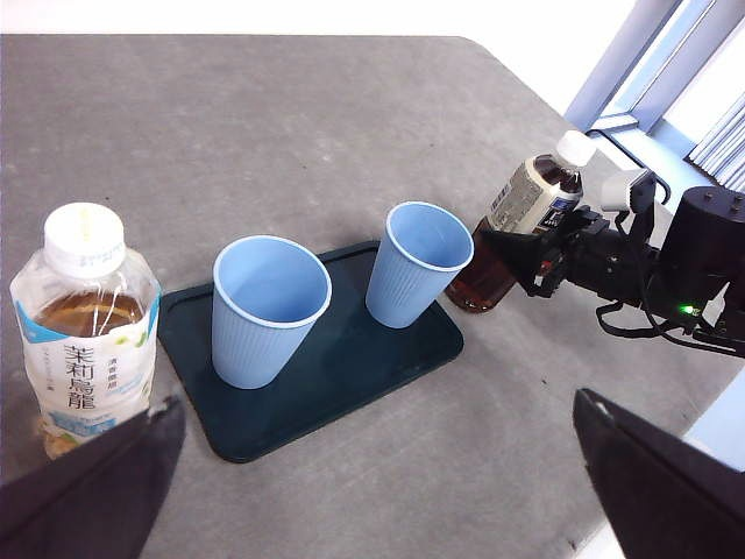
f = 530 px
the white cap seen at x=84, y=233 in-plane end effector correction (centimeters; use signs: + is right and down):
-13, -1
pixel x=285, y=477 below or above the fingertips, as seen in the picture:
below
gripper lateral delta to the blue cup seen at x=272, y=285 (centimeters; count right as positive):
-9
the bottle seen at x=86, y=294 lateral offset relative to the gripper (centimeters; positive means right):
-13
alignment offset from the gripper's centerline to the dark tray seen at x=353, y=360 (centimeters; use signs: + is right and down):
-3, 17
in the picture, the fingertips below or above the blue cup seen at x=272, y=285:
below
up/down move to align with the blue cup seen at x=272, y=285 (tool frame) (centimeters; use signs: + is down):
8
